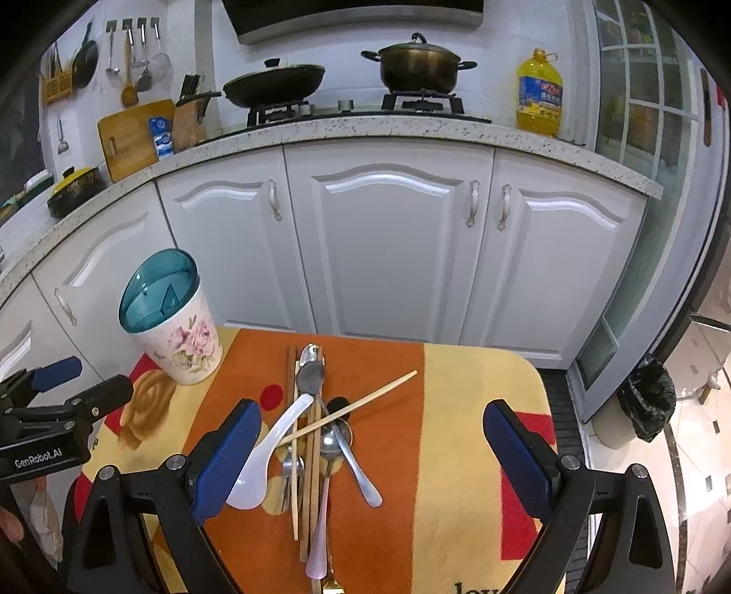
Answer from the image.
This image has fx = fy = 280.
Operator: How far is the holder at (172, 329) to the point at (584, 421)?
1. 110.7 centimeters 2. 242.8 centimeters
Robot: 1
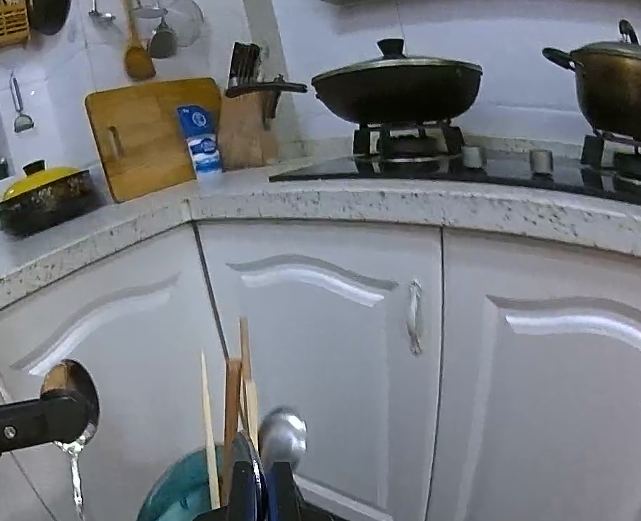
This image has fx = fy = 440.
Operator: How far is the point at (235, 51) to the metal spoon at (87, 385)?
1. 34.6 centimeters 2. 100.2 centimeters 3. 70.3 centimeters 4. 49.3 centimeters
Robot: 2
